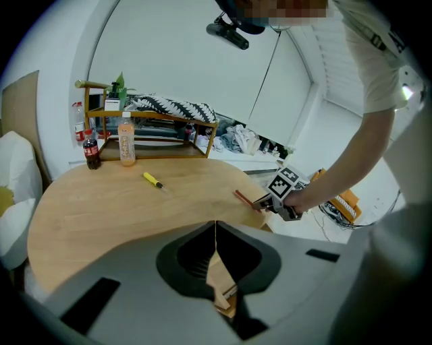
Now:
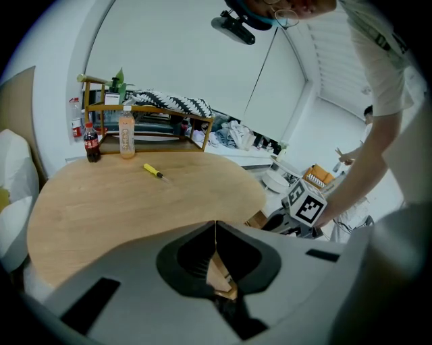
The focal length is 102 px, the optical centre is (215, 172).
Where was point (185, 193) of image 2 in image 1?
[185, 204]
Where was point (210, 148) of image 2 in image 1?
[214, 153]
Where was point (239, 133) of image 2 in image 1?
[245, 138]
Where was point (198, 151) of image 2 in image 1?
[201, 158]
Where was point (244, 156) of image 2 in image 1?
[249, 161]
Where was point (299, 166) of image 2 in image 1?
[305, 170]
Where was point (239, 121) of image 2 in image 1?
[244, 125]
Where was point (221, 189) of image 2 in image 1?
[224, 200]
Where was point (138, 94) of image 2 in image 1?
[139, 99]
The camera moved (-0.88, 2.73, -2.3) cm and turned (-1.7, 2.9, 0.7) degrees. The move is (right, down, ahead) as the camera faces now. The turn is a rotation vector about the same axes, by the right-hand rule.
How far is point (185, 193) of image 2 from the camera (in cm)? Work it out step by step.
Same point in image 1: (185, 204)
Lens distortion: small
Corrected for the turn = (185, 204) rotated by (1.7, -2.9, -0.7) degrees = (180, 202)
Parallax in y = 202 - 193 = 9 px, too small to triangulate
Depth ≈ 34.2 cm
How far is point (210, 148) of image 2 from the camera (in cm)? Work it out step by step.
Same point in image 1: (214, 153)
Lens distortion: small
Corrected for the turn = (214, 153) rotated by (1.7, -2.9, -0.7) degrees = (209, 150)
Parallax in y = 150 - 148 = 2 px, too small to triangulate
Depth ≈ 109.2 cm
